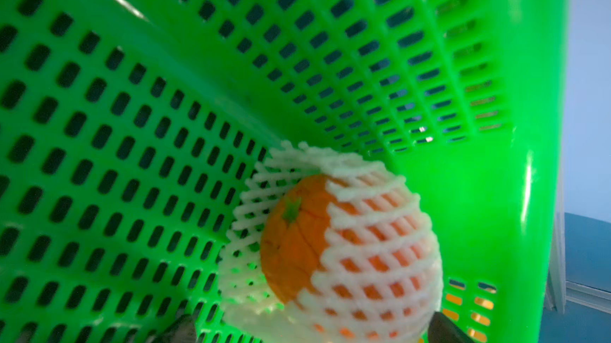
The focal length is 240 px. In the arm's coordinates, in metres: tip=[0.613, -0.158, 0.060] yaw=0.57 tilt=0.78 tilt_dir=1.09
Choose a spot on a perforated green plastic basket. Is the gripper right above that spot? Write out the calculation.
Perforated green plastic basket: at (155, 66)
Going straight down, the gripper lands at: (312, 311)
Gap right in the picture ~ -0.043 m
Gap up in the picture ~ 0.088 m
Picture right, in the arm's axes = (cos(yaw), sin(yaw)) = (cos(0.57), sin(0.57)) = (0.842, 0.540)
Picture up, in the arm's axes = (-sin(yaw), cos(yaw)) = (-0.540, 0.842)
Move = gap right * picture right + gap up * picture up = -0.043 * (0.842, 0.540) + 0.088 * (-0.540, 0.842) = (-0.084, 0.051) m
Goal = tip + move = (0.613, -0.158) + (-0.084, 0.051) = (0.529, -0.107) m
Distance to move = sqrt((-0.084)**2 + 0.051**2) = 0.098 m
Lined up (within 0.02 m)? 0.098 >= 0.02, so no
